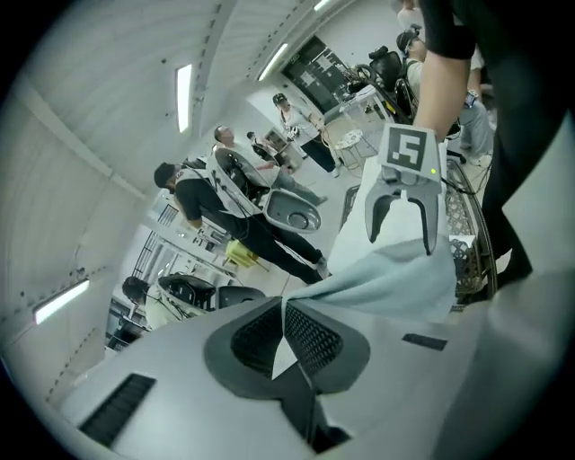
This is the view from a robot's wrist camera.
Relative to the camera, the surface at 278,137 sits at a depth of 3.368 metres.
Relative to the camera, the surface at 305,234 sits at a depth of 2.001 metres.
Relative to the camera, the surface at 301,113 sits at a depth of 1.542 metres.
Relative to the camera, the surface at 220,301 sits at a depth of 0.938 metres.
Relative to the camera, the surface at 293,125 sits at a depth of 1.628 metres.
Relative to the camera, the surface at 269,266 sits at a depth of 2.242 metres.
